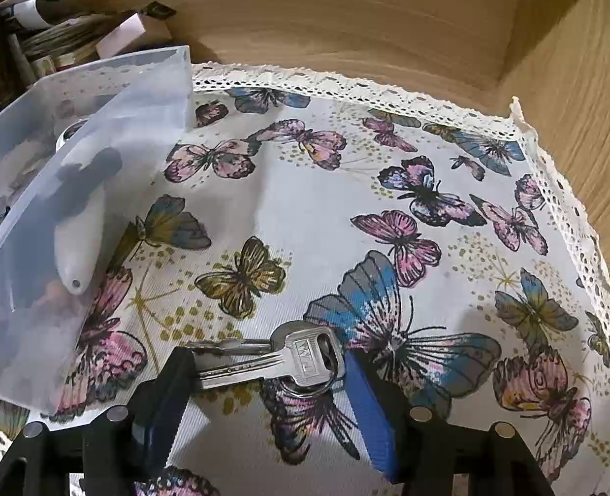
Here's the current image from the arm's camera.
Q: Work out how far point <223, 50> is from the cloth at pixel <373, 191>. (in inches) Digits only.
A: 11.7
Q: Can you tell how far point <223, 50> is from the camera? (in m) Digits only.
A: 0.333
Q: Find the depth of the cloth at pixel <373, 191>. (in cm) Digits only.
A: 20.1
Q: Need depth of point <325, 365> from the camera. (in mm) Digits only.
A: 112
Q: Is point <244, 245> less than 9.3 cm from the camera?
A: no
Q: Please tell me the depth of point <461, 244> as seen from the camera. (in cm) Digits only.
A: 17.7
